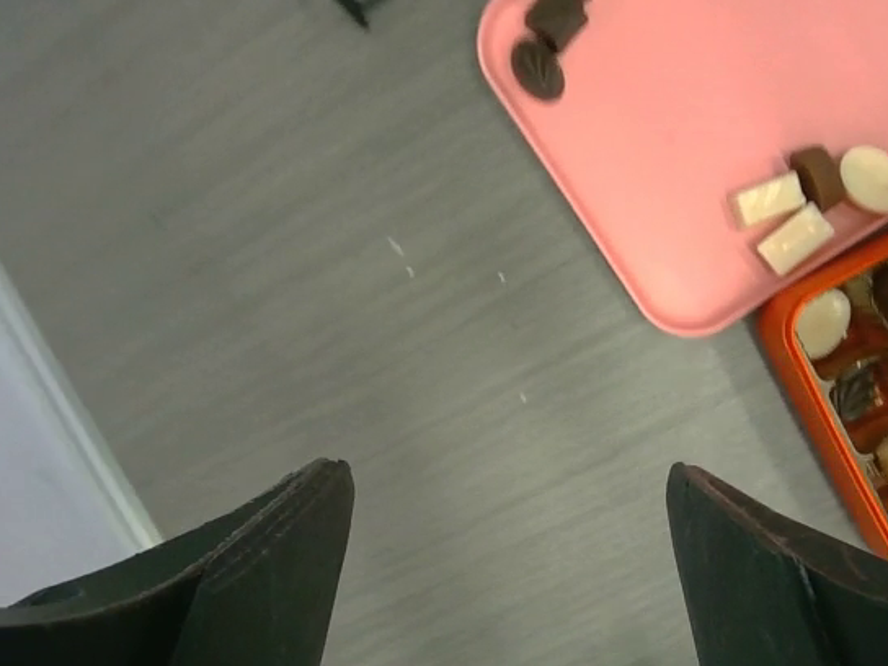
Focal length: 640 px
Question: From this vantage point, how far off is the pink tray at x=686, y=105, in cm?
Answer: 35.0 cm.

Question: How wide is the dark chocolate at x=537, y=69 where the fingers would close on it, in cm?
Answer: 2.4 cm.

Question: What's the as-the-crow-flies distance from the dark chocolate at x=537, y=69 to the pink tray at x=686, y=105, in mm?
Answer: 84 mm.

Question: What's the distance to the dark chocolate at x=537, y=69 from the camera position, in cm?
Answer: 34.6 cm.

